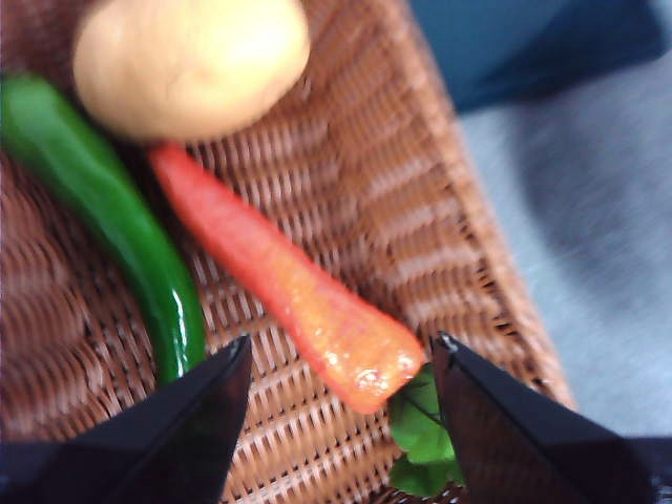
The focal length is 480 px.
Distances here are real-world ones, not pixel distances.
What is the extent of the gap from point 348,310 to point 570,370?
158 mm

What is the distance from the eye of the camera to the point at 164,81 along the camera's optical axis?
6.70 inches

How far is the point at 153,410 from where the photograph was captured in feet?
0.237

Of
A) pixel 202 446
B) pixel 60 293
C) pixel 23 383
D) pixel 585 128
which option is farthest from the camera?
pixel 585 128

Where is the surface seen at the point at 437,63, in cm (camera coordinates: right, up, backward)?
(5.4, 10.9, -27.5)

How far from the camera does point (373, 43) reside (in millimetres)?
211

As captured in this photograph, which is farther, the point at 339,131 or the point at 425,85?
the point at 339,131

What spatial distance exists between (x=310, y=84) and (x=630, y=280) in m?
0.226

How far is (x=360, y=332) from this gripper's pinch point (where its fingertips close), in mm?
57

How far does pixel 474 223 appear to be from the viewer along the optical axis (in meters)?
0.198

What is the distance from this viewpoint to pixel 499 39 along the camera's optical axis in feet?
0.966

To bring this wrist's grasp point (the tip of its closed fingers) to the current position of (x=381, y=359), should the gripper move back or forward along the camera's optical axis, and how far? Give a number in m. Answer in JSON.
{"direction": "forward", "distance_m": 0.055}

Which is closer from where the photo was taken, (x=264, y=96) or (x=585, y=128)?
(x=264, y=96)

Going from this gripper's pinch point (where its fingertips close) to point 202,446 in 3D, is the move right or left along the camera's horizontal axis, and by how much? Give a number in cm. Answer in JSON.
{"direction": "left", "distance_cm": 1.8}

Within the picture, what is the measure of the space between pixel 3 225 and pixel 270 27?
119 mm

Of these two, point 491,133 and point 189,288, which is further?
point 491,133

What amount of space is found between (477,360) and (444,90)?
0.217 metres

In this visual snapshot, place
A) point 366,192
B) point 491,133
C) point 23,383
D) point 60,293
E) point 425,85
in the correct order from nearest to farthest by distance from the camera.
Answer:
point 23,383
point 60,293
point 425,85
point 366,192
point 491,133

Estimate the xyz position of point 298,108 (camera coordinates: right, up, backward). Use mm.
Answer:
(-23, 73, -240)

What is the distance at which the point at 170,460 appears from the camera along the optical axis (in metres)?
0.054

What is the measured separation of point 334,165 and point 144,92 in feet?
0.316

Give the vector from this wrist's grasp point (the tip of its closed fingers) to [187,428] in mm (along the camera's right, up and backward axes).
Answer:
(-24, 0, 59)

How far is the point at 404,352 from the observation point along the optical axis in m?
0.192

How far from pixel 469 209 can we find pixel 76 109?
160 millimetres

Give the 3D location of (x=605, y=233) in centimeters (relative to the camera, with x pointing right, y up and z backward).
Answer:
(16.1, 1.2, -29.6)

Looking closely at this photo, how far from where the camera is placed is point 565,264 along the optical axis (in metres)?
0.284

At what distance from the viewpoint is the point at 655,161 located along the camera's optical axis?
319 mm
